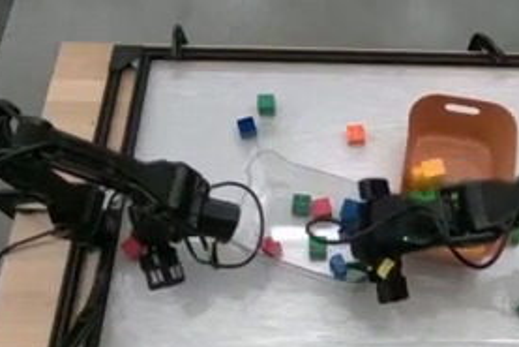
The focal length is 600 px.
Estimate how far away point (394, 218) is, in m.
0.747
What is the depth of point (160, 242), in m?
0.913
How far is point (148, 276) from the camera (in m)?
0.892
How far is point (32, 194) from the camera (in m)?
0.825
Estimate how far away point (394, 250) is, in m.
0.823
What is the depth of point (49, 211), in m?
0.888
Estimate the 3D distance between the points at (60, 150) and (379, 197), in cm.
42.6
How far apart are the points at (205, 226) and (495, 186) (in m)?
0.407
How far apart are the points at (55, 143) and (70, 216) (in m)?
0.228
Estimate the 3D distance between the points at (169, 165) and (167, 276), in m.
0.211
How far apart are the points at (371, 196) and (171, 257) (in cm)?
33.0
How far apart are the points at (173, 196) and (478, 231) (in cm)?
39.2
